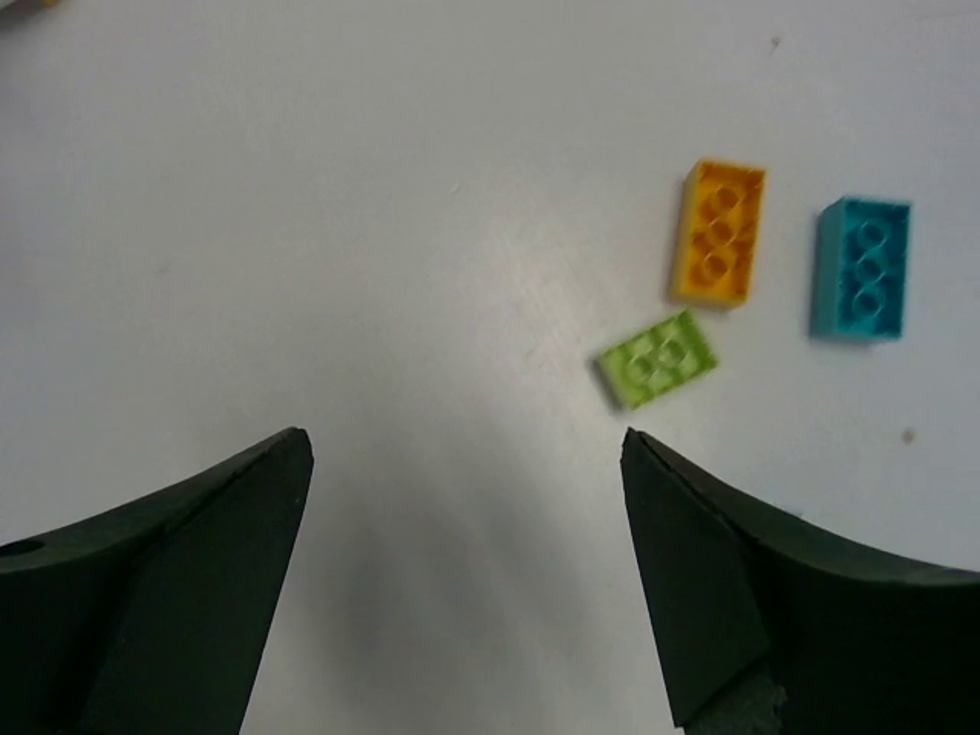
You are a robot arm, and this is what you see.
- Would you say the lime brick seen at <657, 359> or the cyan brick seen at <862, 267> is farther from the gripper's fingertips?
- the cyan brick
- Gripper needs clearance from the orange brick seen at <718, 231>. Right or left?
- left
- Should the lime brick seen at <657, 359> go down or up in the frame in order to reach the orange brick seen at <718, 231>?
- up
